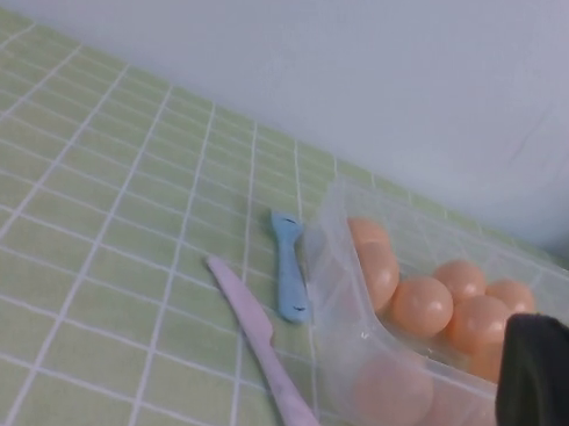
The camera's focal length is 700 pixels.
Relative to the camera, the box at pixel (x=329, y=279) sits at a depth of 17.8 in.
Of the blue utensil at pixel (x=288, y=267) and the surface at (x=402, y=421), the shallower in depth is the surface at (x=402, y=421).
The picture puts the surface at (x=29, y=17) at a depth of 28.4 in.
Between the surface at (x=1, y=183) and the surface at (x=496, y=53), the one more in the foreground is the surface at (x=1, y=183).
